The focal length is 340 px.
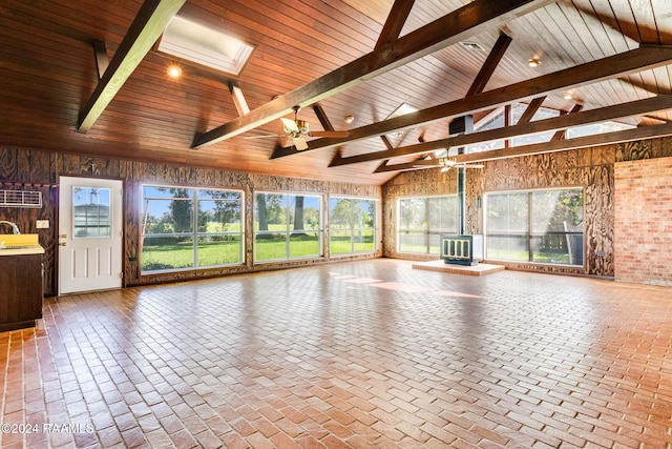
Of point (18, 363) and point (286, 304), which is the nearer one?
point (18, 363)

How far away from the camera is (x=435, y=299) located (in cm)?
576

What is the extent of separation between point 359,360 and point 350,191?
832cm

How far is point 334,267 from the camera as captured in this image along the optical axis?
9.74 meters

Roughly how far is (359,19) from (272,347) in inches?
183

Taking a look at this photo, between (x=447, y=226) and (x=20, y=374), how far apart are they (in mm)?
10111

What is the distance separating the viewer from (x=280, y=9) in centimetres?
444

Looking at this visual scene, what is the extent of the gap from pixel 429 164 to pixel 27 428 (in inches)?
347

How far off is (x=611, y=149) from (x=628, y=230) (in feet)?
6.10

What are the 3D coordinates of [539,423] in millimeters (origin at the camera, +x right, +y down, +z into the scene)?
(1339, 1308, 2213)

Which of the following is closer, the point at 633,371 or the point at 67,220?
the point at 633,371

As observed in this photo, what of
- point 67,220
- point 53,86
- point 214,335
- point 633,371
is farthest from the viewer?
point 67,220

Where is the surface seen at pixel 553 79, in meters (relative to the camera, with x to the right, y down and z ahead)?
(2.48, -1.65, 3.83)

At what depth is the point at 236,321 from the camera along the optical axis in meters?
4.51

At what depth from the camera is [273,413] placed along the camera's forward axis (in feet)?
7.67

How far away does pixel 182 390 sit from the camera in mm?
2652

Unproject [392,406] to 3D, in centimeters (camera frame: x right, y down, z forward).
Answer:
(41, 131, 242)

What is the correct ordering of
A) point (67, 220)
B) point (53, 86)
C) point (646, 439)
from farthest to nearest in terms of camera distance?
point (67, 220), point (53, 86), point (646, 439)

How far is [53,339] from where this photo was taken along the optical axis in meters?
3.82

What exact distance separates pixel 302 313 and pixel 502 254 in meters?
6.91

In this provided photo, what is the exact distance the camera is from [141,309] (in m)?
5.11

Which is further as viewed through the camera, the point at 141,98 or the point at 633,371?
the point at 141,98

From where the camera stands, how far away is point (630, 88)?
4906mm
